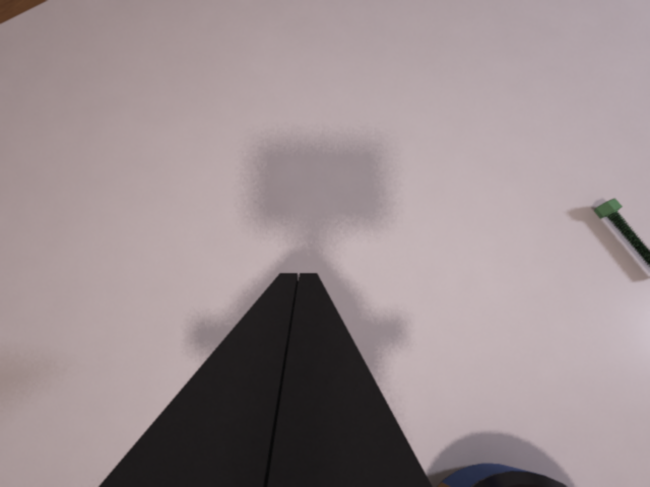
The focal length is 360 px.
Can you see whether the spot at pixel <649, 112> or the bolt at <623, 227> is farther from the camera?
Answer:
It would be the spot at pixel <649, 112>.
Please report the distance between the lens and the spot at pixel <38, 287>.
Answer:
0.205m.
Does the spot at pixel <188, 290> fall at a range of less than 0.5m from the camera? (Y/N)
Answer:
Y
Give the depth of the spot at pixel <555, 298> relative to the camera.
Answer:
About 0.223m.
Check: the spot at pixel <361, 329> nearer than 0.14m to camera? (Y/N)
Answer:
N
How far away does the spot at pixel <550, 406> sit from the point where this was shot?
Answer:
0.196m from the camera.
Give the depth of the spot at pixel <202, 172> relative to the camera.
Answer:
I'd estimate 0.245m.
